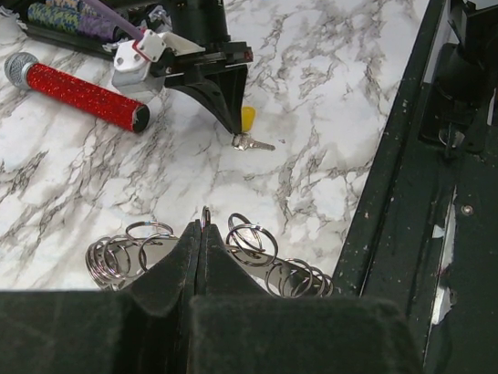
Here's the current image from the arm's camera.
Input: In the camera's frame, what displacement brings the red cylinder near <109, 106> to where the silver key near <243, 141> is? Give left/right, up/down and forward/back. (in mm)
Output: Right 169mm, down 46mm and back 2mm.
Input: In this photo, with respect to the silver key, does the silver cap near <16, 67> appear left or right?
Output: Left.
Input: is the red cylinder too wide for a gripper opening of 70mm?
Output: Nope.
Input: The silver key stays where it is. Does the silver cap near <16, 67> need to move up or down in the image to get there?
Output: Down.
